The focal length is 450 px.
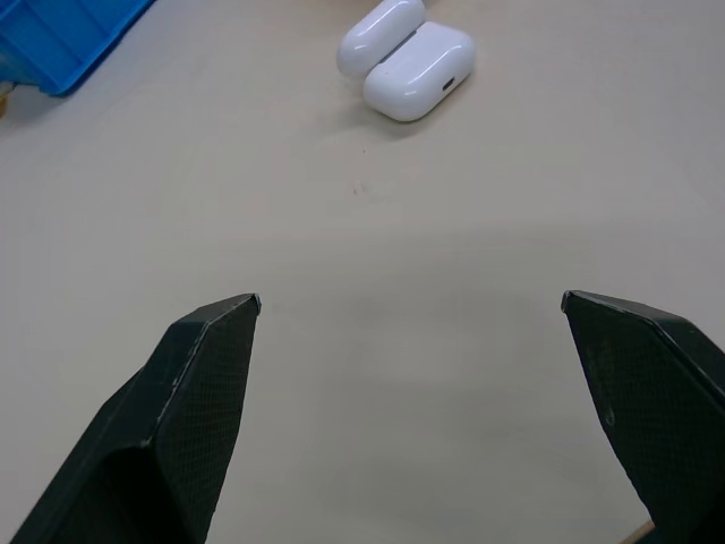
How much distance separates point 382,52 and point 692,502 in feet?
0.628

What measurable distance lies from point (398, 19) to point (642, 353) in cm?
17.7

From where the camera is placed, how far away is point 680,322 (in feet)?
0.234

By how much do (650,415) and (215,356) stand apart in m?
0.071

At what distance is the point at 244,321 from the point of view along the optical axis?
0.302ft

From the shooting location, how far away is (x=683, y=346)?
6.6cm

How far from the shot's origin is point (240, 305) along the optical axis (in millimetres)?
91

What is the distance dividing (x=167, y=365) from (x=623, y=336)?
0.076 meters

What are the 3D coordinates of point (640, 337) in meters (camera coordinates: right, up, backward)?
(0.046, -0.011, -0.074)

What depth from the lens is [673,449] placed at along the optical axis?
0.217 ft

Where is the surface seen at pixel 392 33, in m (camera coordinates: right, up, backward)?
(0.013, 0.106, -0.195)

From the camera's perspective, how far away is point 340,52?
0.200 meters

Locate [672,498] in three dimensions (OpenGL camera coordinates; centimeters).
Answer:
(4.7, -3.4, -6.6)

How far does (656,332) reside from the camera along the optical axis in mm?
70

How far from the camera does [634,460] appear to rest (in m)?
0.075

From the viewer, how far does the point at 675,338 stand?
0.223 feet

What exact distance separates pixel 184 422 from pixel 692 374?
0.072m
